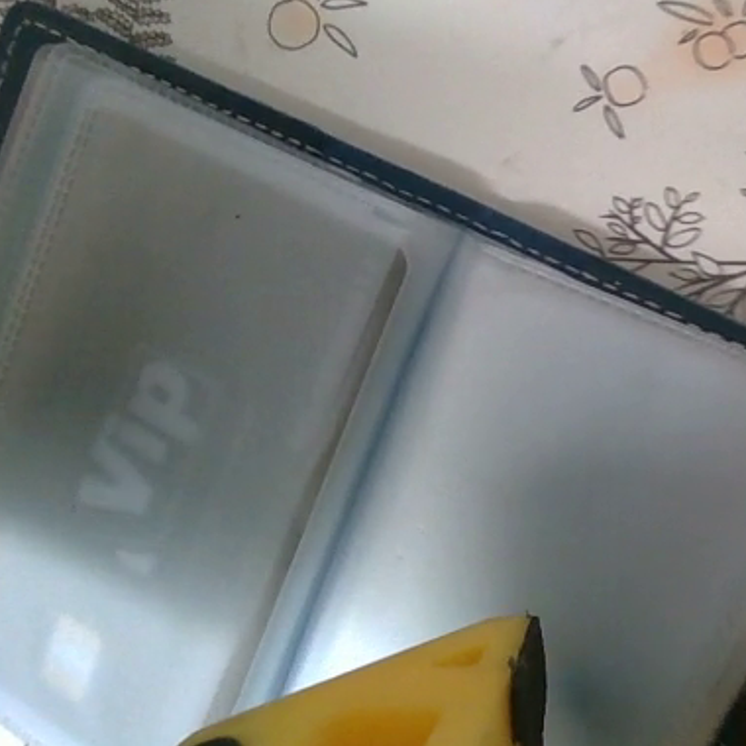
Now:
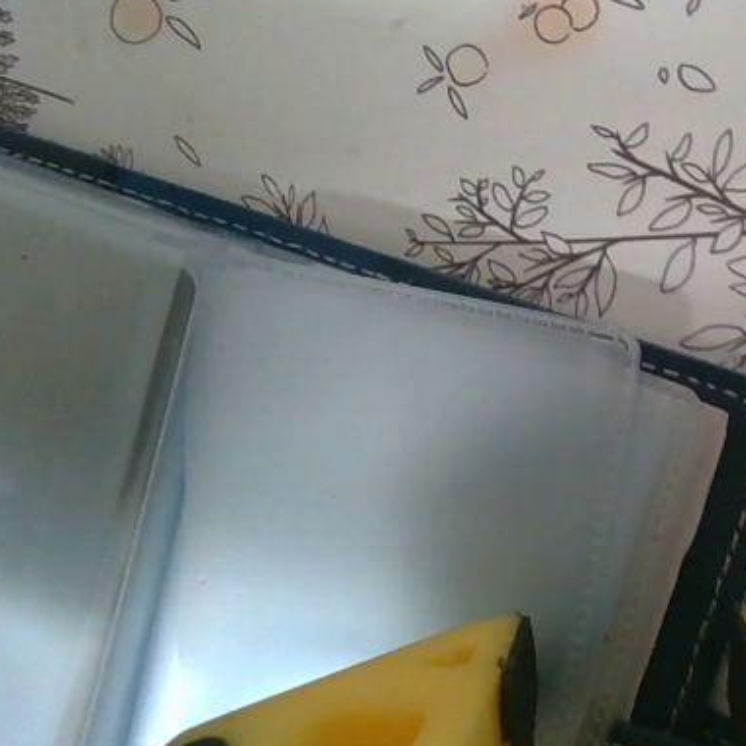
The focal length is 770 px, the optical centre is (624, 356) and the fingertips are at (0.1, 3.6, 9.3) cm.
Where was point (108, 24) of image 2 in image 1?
[266, 29]
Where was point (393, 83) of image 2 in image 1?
[550, 100]
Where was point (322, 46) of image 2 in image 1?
[480, 60]
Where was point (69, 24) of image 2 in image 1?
[227, 27]
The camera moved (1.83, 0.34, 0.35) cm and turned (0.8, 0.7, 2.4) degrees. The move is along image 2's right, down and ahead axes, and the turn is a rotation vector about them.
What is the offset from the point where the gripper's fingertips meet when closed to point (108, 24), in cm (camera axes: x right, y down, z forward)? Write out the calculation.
Same point in image 1: (266, 29)
Lens distortion: small
Without the rotation = (266, 29) rotated by (-0.8, -0.7, -2.4) degrees = (243, 55)
Shift in x = 243 - 108 = 135 px
Pixels from centre = 243 - 624 = -381 px
Depth = (focal length * move right - pixels from centre * move ahead) / shift = (770 * 1.83 - (-381) * 0.35) / 135 = (1409.1 - (-133.35)) / 135 = 1542.45 / 135 = 11.4 cm
Right of the camera ≈ -7.8 cm
Down from the camera ≈ -5.0 cm
Offset = (right, down, depth) - fingertips = (-7.8, -5.0, 11.4) - (0.1, 3.6, 9.3) = (-7.9, -8.6, 2.1) cm
If I closed now, would that point be between the fingertips? no
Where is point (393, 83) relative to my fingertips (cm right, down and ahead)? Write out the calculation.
Same point in image 1: (550, 100)
Lens distortion: small
Without the rotation = (550, 100) rotated by (-0.8, -0.7, -2.4) degrees = (530, 115)
Shift in x = 530 - 393 = 137 px
Pixels from centre = 530 - 624 = -94 px
Depth = (focal length * move right - pixels from centre * move ahead) / shift = (770 * 1.83 - (-94) * 0.35) / 137 = (1409.1 - (-32.9)) / 137 = 1442 / 137 = 10.5 cm
Right of the camera = (x - centre x) * depth / focal length = (393 - 624) * 10.5 / 770 = -3.1 cm
Down from the camera = (y - centre y) * depth / focal length = (83 - 356) * 10.5 / 770 = -3.7 cm
Offset = (right, down, depth) - fingertips = (-3.1, -3.7, 10.5) - (0.1, 3.6, 9.3) = (-3.2, -7.3, 1.2) cm
If I closed now, would that point be between the fingertips? no
